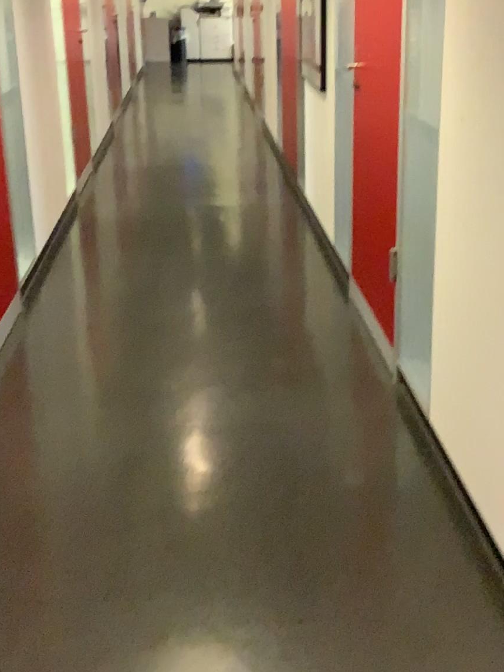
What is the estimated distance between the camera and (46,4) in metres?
4.80

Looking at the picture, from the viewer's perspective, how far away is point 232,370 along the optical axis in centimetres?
351

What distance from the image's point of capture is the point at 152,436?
304 centimetres

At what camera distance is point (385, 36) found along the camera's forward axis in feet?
11.8

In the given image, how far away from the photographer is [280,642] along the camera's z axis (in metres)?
2.12

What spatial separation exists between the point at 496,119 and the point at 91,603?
1483mm

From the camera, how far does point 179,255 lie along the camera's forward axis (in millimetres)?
4860

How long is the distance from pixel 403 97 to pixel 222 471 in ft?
4.48

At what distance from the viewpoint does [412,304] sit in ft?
10.5

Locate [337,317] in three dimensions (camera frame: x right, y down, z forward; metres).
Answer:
(0.36, -0.08, 3.99)

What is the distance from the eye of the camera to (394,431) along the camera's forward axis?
2997 mm

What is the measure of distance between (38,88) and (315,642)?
3.38 metres

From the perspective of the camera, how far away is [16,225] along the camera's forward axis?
408 cm

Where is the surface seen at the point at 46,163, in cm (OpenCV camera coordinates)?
(-106, -89, 483)

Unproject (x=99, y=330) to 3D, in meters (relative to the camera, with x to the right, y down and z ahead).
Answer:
(-0.63, -0.02, 3.94)
